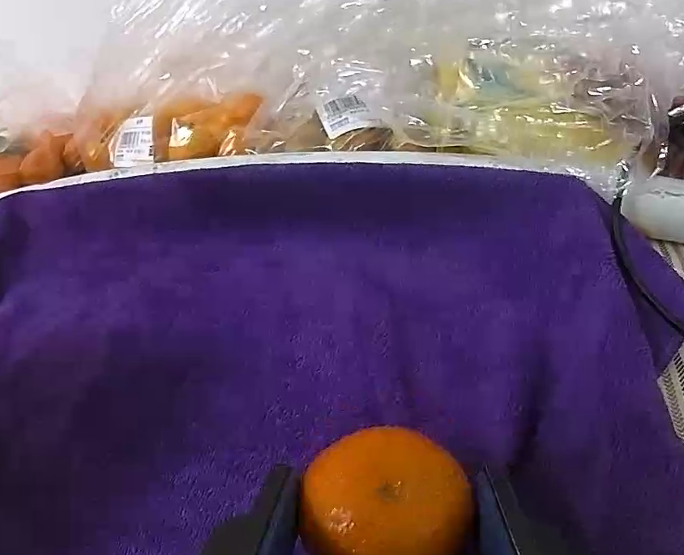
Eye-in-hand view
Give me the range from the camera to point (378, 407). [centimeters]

15.6

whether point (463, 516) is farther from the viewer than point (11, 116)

no

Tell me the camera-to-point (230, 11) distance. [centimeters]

30.6

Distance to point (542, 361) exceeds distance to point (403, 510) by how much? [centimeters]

6.1

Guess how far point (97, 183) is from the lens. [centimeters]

26.2

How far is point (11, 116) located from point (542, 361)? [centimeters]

46.2

